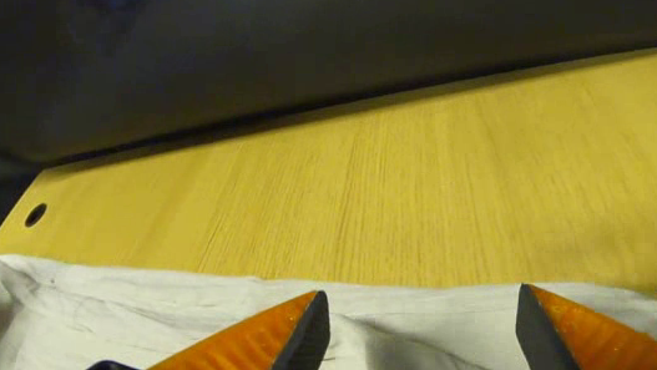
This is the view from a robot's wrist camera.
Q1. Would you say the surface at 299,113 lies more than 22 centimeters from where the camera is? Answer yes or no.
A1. yes

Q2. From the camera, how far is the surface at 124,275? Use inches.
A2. 13.9

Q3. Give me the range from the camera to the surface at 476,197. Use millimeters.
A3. 285

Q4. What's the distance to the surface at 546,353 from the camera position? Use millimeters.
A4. 102

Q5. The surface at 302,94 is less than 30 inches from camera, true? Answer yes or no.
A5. yes

